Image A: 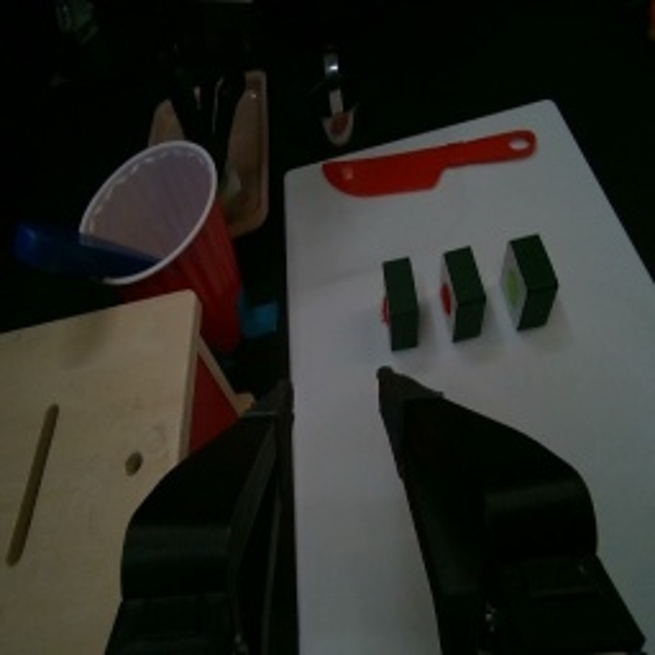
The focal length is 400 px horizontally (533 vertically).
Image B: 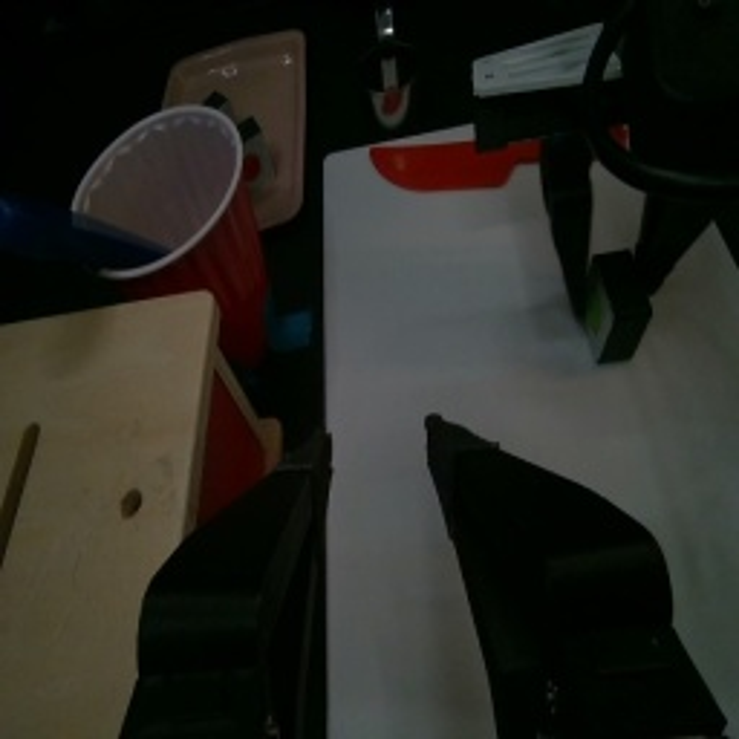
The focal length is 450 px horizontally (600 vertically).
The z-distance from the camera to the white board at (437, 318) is 308 millimeters.
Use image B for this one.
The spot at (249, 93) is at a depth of 443 millimeters.
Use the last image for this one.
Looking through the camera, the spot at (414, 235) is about 339 millimeters away.
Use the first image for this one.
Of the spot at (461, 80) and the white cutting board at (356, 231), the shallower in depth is the white cutting board at (356, 231).
